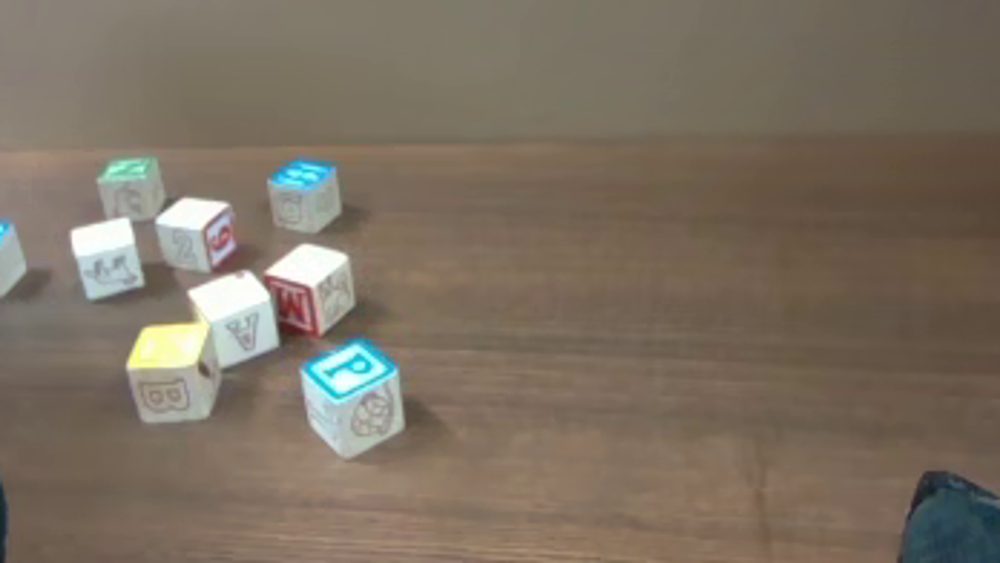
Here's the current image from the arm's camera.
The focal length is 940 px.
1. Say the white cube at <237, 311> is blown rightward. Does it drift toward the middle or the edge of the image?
the middle
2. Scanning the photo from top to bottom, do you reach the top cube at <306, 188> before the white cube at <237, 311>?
yes
